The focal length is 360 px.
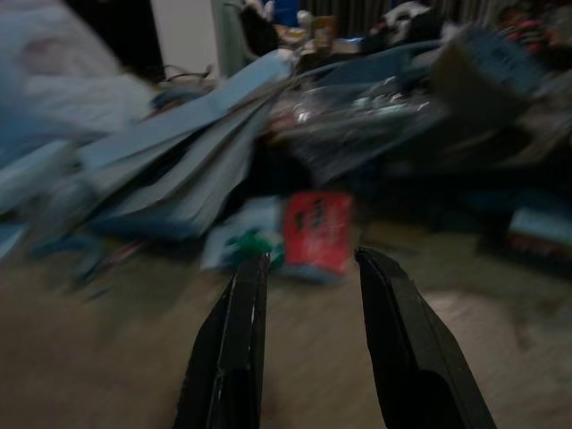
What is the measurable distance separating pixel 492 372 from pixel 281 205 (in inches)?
5.78

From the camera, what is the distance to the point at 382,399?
0.080 meters

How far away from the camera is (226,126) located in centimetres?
24.1

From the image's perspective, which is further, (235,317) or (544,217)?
(544,217)

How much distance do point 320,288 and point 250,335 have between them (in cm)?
13.3

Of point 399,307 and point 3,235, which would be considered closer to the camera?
point 399,307

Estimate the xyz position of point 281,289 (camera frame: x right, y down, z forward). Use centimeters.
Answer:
(-0.4, 4.3, 19.7)

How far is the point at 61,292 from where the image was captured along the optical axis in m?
0.198

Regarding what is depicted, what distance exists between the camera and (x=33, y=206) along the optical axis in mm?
259

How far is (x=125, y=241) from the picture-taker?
0.233 meters

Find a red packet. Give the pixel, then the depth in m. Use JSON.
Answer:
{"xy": [317, 232], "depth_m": 0.222}

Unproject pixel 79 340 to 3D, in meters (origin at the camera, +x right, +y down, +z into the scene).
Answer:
(-0.099, 0.063, 0.173)

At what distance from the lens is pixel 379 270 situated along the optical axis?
8.9 cm

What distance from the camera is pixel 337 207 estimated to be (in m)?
0.242

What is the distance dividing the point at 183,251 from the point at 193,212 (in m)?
0.026

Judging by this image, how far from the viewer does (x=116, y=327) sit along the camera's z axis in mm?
179

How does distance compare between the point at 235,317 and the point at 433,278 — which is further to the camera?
the point at 433,278

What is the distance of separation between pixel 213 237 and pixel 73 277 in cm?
8.1
